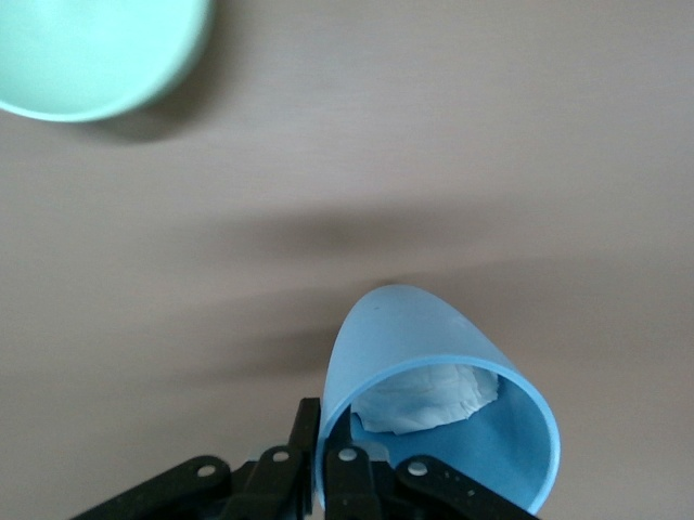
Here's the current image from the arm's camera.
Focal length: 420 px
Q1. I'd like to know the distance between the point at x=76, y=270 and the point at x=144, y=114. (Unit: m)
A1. around 0.105 m

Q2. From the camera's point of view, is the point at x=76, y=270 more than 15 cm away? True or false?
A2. true

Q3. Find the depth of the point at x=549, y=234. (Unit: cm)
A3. around 26.7 cm

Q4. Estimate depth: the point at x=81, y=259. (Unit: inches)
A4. around 10.1 in

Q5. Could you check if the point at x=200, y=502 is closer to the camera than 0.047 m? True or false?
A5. false

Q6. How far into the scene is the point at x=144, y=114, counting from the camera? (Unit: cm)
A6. around 23.9 cm

